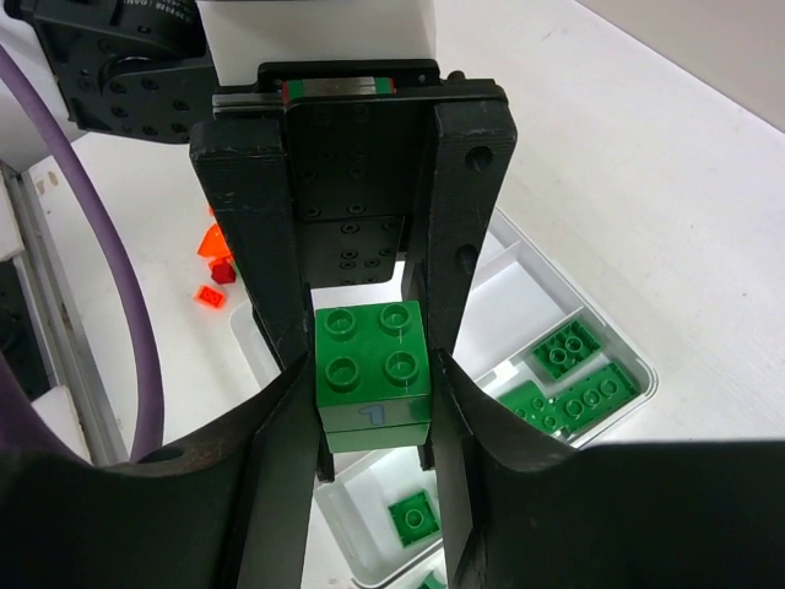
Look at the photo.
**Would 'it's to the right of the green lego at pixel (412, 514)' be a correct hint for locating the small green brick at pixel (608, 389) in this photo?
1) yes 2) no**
1)

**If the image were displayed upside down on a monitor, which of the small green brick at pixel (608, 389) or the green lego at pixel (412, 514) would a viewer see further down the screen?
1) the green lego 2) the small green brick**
2)

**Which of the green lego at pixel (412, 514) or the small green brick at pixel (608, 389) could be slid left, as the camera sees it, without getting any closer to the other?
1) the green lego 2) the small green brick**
1)

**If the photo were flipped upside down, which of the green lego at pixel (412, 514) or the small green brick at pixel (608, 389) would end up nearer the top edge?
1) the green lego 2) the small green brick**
1)

